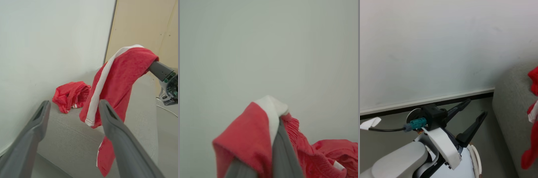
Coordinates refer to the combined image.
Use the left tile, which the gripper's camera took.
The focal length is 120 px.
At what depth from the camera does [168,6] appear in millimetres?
1183

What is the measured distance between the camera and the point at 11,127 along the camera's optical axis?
59.2 cm

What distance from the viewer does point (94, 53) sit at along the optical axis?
4.368 ft

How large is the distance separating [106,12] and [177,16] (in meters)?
0.65

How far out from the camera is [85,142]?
1.428ft

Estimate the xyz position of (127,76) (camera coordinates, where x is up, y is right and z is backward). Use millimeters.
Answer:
(23, 70, -237)

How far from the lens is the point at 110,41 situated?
1.51 metres

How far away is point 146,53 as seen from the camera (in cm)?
22.9

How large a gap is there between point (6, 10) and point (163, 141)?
1.23 metres

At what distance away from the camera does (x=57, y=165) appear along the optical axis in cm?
52.8

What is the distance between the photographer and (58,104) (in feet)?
1.70

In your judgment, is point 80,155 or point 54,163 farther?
point 54,163

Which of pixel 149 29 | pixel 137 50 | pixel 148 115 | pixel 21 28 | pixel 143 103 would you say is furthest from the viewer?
pixel 149 29

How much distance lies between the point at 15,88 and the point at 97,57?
1.08 meters

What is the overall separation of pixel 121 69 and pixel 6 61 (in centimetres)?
49.0

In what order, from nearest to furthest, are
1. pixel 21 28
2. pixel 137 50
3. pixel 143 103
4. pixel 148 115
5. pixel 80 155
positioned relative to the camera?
1. pixel 137 50
2. pixel 80 155
3. pixel 21 28
4. pixel 148 115
5. pixel 143 103

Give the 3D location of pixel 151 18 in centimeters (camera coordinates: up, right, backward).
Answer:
(68.6, 60.8, -126.8)

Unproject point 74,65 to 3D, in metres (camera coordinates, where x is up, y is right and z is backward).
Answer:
(0.199, -0.121, -1.033)

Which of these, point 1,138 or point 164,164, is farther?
point 164,164

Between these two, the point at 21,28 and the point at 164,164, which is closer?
the point at 21,28

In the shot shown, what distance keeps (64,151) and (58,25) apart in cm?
68.8

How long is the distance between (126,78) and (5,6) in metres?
0.52
